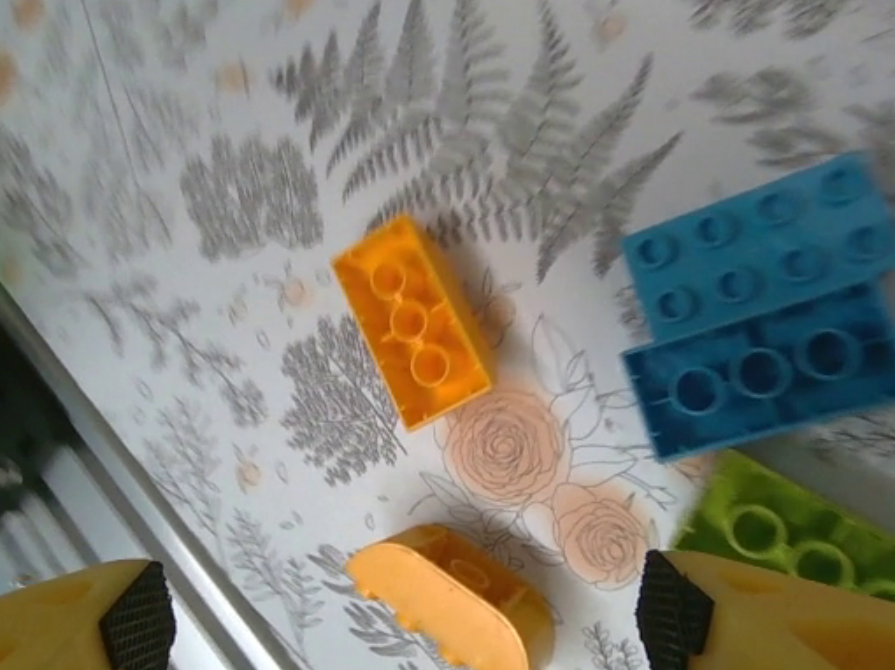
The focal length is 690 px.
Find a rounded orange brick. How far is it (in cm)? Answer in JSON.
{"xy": [455, 605], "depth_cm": 19.4}
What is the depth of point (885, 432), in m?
0.181
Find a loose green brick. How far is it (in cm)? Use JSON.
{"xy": [797, 539], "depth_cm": 17.2}
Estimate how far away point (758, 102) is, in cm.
20.1
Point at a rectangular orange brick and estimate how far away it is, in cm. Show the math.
Location: (415, 325)
Opposite edges: (370, 232), (457, 406)
Span in the image = √((457 - 370)² + (406 - 232)²) = 195 px
Physical span ≈ 6.3 cm
Distance from the camera = focal length · physical span / span in the image = 690 · 6.3 / 195 = 22.3 cm
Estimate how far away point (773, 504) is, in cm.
17.4
